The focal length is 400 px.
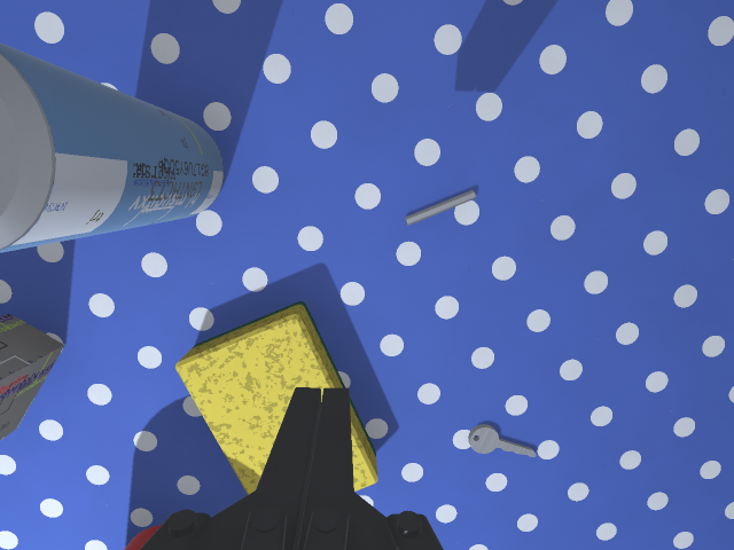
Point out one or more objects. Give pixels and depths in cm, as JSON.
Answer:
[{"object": "can", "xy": [92, 157], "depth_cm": 10.7}, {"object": "key", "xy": [492, 441], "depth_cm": 25.7}, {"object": "sponge", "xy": [260, 387], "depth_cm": 21.8}]

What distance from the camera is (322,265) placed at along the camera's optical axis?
232 mm

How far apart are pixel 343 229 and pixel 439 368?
0.10m

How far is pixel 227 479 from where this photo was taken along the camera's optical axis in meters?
0.26

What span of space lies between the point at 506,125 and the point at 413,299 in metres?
0.11

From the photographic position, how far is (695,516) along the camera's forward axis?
279mm

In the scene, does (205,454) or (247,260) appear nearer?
(247,260)

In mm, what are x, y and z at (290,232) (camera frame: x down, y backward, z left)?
(-24, -228, 43)

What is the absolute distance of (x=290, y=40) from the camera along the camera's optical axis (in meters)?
0.21

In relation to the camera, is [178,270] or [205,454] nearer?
[178,270]

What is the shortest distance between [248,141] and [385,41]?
0.09m

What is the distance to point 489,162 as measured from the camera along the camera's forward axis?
0.732 ft

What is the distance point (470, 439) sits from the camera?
256 mm

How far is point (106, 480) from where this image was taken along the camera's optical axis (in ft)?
0.84

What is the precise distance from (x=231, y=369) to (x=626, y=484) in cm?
26.8

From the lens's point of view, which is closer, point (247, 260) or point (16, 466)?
point (247, 260)

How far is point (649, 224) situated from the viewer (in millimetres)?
234

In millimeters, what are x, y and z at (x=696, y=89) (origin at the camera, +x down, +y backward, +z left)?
(-100, -219, -178)
